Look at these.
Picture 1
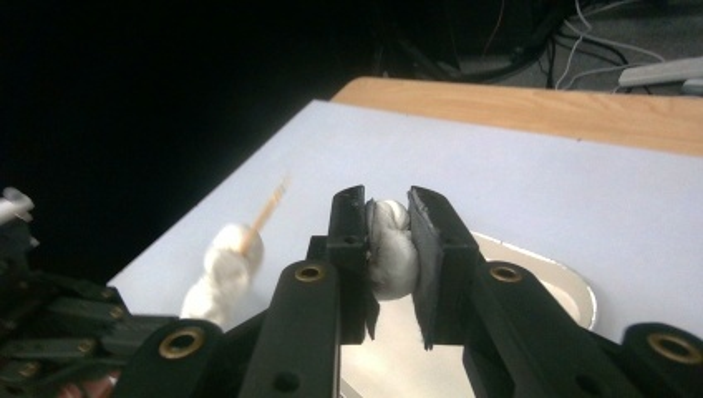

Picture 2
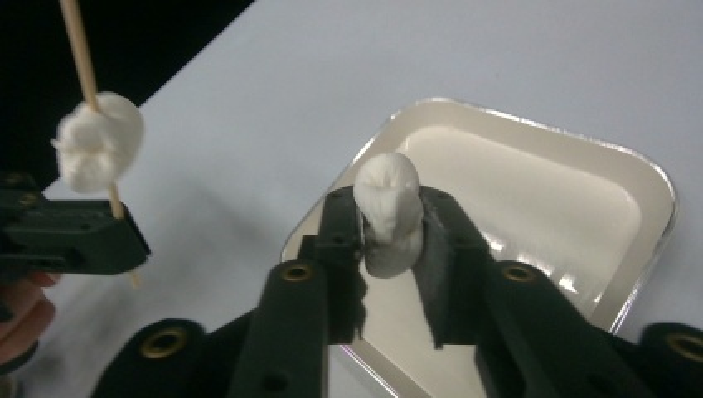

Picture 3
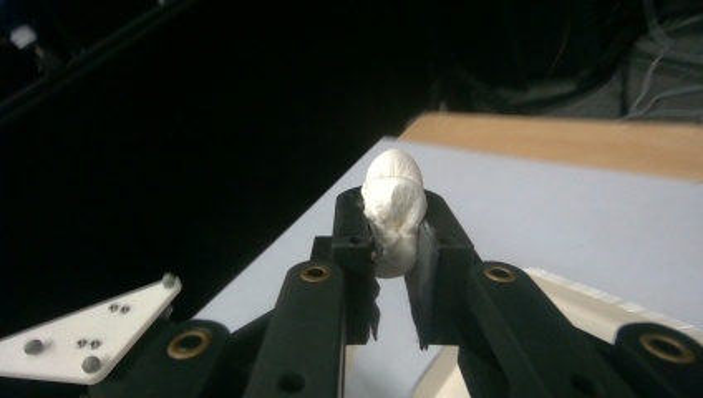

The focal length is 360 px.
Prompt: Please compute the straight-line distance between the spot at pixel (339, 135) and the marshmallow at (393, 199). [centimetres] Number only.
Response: 119.3

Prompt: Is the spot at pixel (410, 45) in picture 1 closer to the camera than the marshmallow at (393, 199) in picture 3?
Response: No

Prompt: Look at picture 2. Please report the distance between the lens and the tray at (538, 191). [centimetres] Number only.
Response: 18.9

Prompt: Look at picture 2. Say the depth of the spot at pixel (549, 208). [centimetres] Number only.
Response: 18.2

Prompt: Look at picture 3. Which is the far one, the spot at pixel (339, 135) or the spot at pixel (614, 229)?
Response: spot at pixel (339, 135)

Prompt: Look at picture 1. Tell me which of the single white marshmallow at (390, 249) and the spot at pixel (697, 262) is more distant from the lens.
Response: spot at pixel (697, 262)

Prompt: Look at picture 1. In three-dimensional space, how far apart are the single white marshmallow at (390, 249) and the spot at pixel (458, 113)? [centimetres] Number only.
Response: 40.2

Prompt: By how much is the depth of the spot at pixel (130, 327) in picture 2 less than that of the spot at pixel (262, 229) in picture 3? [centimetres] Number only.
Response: 93.0

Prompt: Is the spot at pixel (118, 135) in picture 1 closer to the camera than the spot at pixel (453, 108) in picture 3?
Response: Yes

